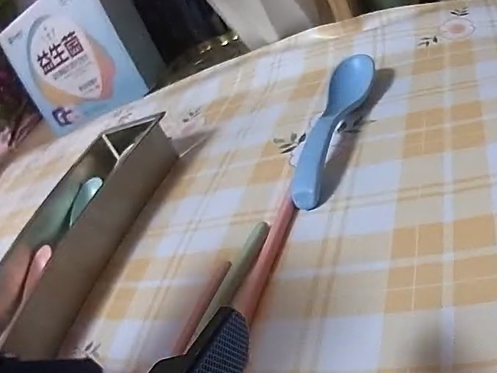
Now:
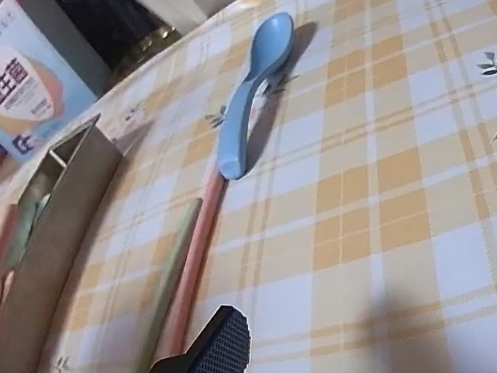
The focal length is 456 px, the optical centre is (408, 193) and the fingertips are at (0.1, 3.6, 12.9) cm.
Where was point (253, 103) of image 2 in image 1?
[332, 139]
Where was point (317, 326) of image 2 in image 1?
[384, 365]
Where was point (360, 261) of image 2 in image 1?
[431, 312]
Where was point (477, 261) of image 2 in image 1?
out of view
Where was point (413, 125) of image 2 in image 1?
[490, 193]
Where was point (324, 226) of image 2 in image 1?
[397, 273]
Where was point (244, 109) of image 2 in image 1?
[324, 143]
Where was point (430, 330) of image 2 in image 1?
out of view
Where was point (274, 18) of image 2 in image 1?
[355, 58]
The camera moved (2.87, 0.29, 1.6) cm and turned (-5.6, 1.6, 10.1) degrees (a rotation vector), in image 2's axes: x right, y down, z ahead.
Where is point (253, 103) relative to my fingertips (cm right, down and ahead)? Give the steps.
Match in image 1: (332, 139)
Lens distortion: too large to triangulate
Depth by eye ≈ 27.8 cm
Right of the camera ≈ -10.0 cm
Down from the camera ≈ -5.8 cm
From the fingertips = (right, down, depth) - fingertips = (-10.0, -5.8, 27.8) - (0.1, 3.6, 12.9) = (-10.1, -9.4, 14.9) cm
Is that point where the fingertips would close? no
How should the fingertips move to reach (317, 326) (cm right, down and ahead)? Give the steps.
Match in image 1: (384, 365)
Lens distortion: small
Corrected for the turn = (384, 365) rotated by (5.6, -1.6, -10.1) degrees = (398, 319)
Shift in x = 398 - 317 = 81 px
Pixels from centre = 398 - 408 = -10 px
Depth = (focal length × move right - pixels from centre × move ahead) / shift = (456 × 2.87 - (-10) × 1.6) / 81 = (1308.72 - (-16)) / 81 = 1324.72 / 81 = 16.4 cm
Right of the camera ≈ -3.4 cm
Down from the camera ≈ 5.0 cm
From the fingertips = (right, down, depth) - fingertips = (-3.4, 5.0, 16.4) - (0.1, 3.6, 12.9) = (-3.5, 1.4, 3.5) cm
Is that point where the fingertips would close? no
